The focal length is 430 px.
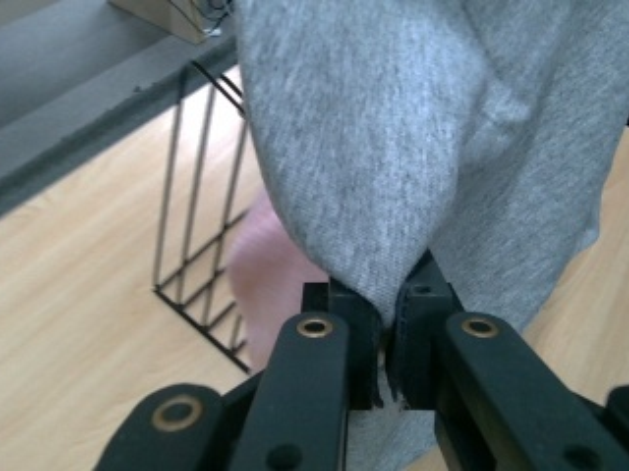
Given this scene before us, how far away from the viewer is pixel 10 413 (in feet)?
1.06

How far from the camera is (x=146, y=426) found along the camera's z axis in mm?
56

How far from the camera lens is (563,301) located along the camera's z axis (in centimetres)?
36.5

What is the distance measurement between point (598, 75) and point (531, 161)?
39mm

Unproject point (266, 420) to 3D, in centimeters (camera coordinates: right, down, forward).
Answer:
(-0.6, 2.3, 5.3)

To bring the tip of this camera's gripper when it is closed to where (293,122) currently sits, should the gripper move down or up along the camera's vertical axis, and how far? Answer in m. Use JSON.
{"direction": "up", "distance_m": 0.030}

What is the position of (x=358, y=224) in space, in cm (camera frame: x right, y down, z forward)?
(0.9, -0.2, 9.0)

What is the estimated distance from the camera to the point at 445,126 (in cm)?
9.3

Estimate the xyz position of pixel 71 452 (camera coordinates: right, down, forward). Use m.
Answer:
(-0.172, 0.154, 0.307)

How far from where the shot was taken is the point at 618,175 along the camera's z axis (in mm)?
449

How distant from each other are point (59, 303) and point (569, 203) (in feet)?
1.28

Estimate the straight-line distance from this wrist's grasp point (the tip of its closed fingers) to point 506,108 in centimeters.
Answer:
6.1

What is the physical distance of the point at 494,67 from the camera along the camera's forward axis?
0.12 m

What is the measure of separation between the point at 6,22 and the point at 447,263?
142.8cm

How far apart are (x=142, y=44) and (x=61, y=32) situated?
335 mm

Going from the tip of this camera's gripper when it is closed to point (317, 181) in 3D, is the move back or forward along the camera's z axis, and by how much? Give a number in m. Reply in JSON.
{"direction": "back", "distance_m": 0.024}

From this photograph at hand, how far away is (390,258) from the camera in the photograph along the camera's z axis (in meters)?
0.09

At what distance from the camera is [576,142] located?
15.8cm

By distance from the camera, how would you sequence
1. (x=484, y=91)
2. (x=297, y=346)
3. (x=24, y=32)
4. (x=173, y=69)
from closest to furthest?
1. (x=297, y=346)
2. (x=484, y=91)
3. (x=173, y=69)
4. (x=24, y=32)

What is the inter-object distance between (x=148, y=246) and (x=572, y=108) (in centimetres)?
36.2

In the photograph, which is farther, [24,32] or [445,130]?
[24,32]

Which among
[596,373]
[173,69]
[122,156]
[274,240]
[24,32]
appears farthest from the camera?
[24,32]

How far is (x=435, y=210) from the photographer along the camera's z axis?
0.297ft

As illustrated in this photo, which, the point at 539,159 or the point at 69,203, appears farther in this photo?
the point at 69,203

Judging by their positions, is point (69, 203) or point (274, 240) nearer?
point (274, 240)

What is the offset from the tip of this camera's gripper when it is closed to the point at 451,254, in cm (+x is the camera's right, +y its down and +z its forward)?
(3.6, -0.1, 4.0)

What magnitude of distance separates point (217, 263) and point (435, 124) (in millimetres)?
327
